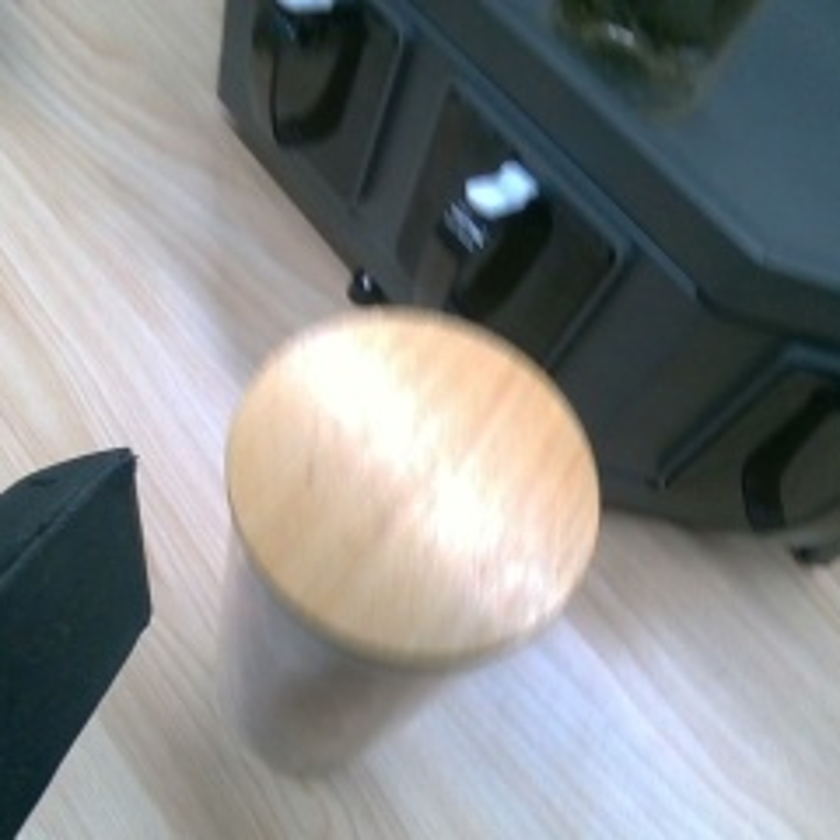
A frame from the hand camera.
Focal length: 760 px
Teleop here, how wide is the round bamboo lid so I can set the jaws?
0.065 m

